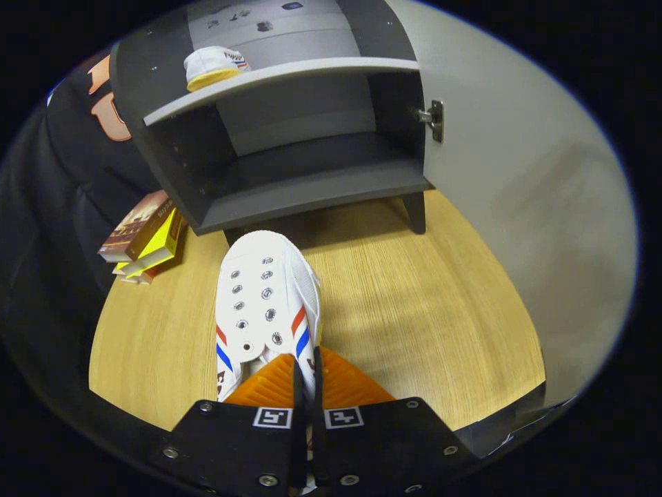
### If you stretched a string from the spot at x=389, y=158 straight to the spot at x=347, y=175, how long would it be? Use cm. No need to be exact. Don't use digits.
Eight centimetres.

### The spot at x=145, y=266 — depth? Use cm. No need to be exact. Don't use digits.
Thirty-six centimetres.

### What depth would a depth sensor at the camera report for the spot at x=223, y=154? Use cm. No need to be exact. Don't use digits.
Thirty-seven centimetres.

